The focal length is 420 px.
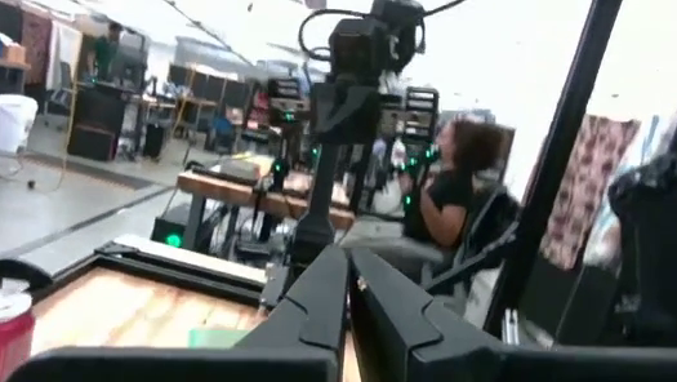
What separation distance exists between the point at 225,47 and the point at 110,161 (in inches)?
82.68

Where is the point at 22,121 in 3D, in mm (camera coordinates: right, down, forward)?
(-3518, -770, 4399)

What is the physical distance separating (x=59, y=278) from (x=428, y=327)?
28.35 inches

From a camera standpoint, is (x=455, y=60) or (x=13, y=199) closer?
(x=13, y=199)

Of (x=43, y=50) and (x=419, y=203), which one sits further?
(x=43, y=50)

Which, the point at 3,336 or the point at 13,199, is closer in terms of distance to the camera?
the point at 3,336

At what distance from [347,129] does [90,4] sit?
5988mm

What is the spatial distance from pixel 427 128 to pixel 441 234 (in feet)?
5.966

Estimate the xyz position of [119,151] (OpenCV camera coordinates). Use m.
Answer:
(-2.956, -0.530, 5.436)

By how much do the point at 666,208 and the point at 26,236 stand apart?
10.810ft

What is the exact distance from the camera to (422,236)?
222.2 centimetres

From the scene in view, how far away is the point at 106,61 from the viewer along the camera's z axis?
16.843 ft

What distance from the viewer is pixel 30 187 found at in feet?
11.807

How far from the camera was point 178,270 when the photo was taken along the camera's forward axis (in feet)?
2.588

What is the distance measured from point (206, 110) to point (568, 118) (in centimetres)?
534.8

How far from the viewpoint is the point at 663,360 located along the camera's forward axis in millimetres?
39

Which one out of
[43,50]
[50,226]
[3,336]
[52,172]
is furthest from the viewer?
[43,50]

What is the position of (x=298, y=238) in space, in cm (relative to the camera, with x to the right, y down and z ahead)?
(-7.1, 8.2, 72.6)

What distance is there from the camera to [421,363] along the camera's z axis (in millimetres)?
57

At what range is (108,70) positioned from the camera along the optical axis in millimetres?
5162

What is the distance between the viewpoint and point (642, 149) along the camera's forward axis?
9.156 feet

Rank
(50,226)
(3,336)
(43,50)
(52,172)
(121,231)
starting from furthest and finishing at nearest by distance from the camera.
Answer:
(43,50) → (52,172) → (121,231) → (50,226) → (3,336)

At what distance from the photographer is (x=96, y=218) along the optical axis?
3304mm
